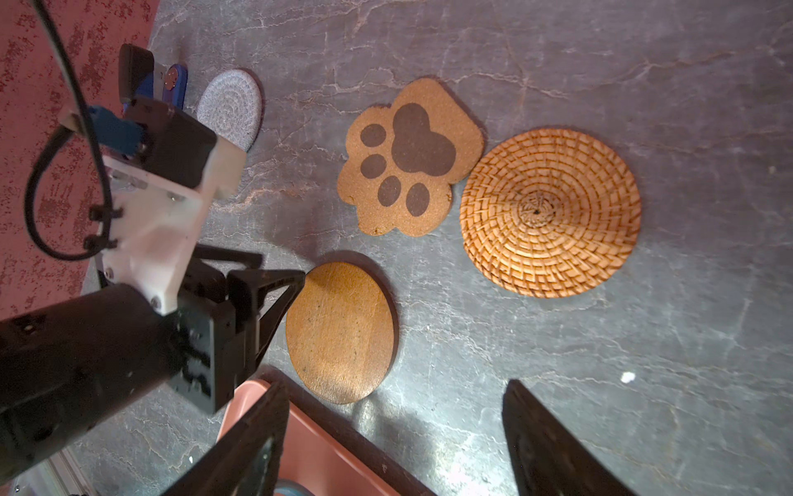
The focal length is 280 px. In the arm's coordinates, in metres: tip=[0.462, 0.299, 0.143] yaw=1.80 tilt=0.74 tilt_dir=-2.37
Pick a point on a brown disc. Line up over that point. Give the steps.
Brown disc: pixel (339, 333)
Spot straight below the gripper: (460, 336)
Gap right in the image ≈ -0.099 m
Gap up in the image ≈ -0.003 m
Image right, in the arm's axes = (cos(yaw), sin(yaw)) = (cos(1.80), sin(1.80)) = (-0.227, 0.974)
Image up, in the arm's axes = (-sin(yaw), cos(yaw)) = (-0.974, -0.227)
Move = gap right * image right + gap up * image up = -0.099 * (-0.227, 0.974) + (-0.003) * (-0.974, -0.227) = (0.025, -0.096) m
New position = tip + move = (0.462, 0.299) + (0.025, -0.096) = (0.487, 0.203) m
Distance to move = sqrt(0.025^2 + (-0.096)^2) = 0.099 m
Lined up already (within 0.02 m)? 0.099 >= 0.02, so no
